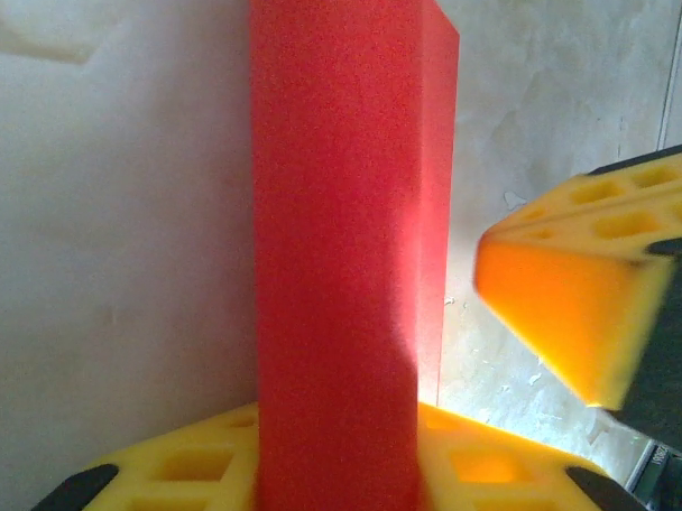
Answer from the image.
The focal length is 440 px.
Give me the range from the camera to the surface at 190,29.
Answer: 7.7 centimeters
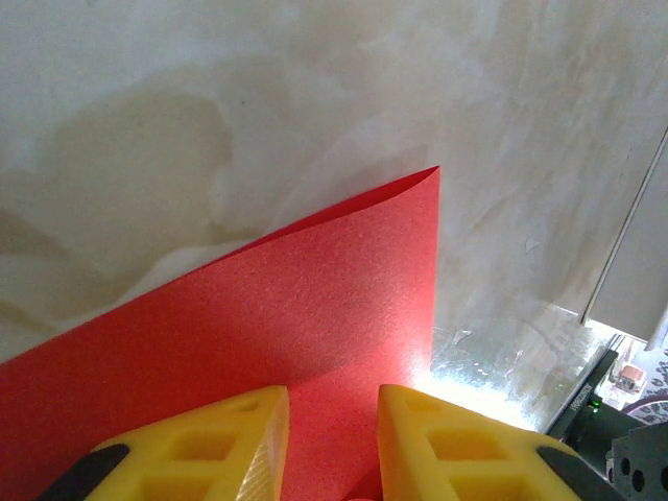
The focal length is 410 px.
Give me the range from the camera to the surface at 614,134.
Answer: 20.0 centimeters
